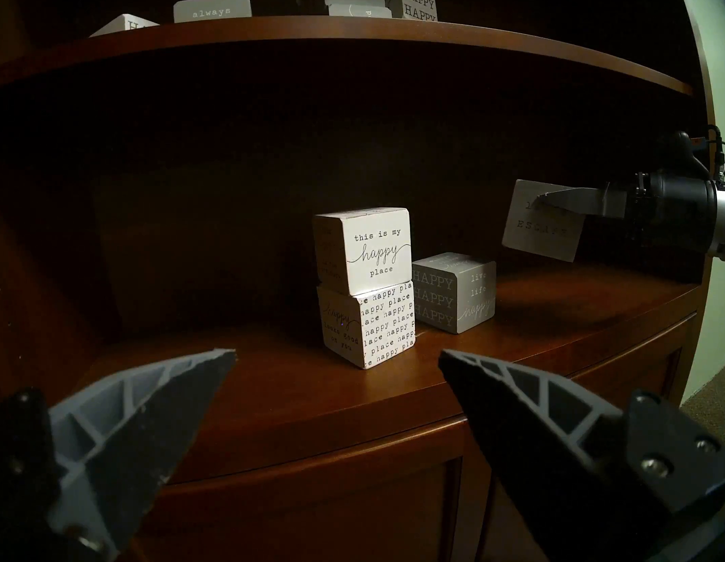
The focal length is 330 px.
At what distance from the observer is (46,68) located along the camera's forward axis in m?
0.16

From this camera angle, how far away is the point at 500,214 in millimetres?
627

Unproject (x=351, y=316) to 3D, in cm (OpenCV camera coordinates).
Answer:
(-1.0, 3.5, 32.4)

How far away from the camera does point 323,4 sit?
32.1cm

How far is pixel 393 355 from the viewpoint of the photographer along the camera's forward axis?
355mm

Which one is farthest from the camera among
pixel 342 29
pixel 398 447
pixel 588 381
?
pixel 588 381

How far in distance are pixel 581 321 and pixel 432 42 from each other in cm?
34.7

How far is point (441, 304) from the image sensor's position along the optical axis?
15.58 inches

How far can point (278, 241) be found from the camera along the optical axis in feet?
1.68

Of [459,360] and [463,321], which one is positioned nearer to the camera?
[459,360]

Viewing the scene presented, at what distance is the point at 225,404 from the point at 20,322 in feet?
0.68

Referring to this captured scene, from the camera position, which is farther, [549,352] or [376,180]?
[376,180]

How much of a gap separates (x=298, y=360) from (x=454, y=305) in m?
0.19

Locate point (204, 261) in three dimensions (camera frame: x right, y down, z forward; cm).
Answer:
(-24.3, -2.9, 48.4)

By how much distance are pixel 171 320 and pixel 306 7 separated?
49.1cm

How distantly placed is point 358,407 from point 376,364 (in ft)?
0.23

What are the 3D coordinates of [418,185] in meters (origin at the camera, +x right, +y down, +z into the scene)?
(0.098, -0.164, 0.564)

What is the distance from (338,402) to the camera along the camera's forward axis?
28.3 cm

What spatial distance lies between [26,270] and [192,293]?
0.808ft

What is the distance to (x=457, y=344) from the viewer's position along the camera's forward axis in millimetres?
367

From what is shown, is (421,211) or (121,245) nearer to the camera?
(121,245)

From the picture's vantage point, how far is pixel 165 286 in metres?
0.47

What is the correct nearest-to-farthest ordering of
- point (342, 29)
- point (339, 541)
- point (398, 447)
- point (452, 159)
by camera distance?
point (342, 29) < point (398, 447) < point (339, 541) < point (452, 159)
